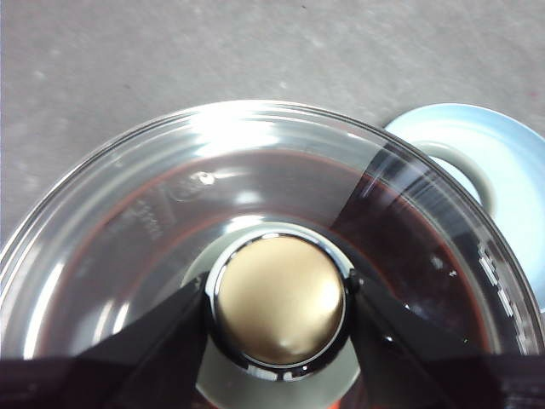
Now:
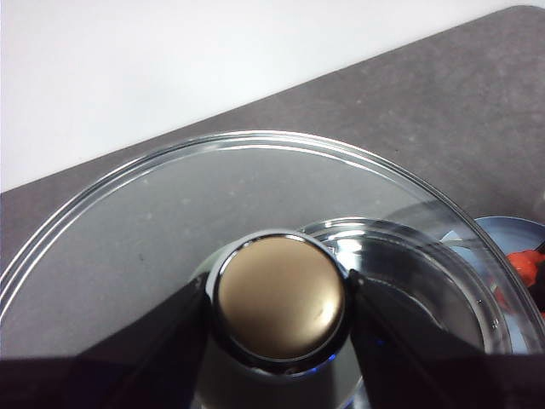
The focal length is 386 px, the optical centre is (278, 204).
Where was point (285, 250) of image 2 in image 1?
moved
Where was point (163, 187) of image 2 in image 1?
out of view
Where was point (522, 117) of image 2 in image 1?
out of view
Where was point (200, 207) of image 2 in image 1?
out of view
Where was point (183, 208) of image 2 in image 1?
out of view
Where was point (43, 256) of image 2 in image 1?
out of view
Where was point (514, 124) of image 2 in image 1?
out of view
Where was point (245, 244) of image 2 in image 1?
moved
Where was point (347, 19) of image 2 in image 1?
out of view
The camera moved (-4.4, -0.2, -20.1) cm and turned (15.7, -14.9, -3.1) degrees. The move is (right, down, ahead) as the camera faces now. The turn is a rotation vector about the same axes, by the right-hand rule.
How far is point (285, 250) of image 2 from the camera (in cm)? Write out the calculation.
Match in image 1: it moved, so can't triangulate
Depth by eye ~ 11.2 cm
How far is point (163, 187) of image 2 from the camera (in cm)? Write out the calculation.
Match in image 1: out of view, so can't triangulate
Depth by eye ~ 19.3 cm
